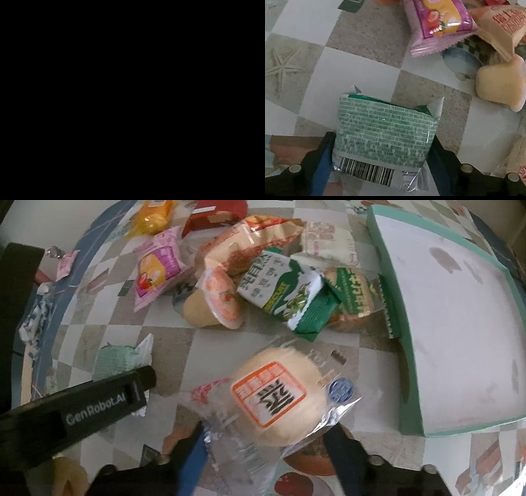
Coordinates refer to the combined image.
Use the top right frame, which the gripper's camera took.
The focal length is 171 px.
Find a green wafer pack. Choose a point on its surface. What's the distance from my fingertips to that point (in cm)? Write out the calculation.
Where the fingertips would meet: pixel (378, 136), depth ≈ 13.1 cm
Green wafer pack: pixel (385, 131), depth ≈ 9.6 cm
Forward = object depth − fingertip depth = 9.6 − 13.1 = -3.5 cm
Right of the fingertips ≈ 0.4 cm
Down from the fingertips ≈ -1.2 cm
Distance = √(forward² + right² + down²) = √((-3.5)² + 0.4² + (-1.2)²) = 3.7 cm
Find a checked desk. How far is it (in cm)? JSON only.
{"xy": [290, 31], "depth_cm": 13.7}
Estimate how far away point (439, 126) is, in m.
0.12
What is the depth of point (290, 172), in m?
0.07
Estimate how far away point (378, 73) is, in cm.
13.0
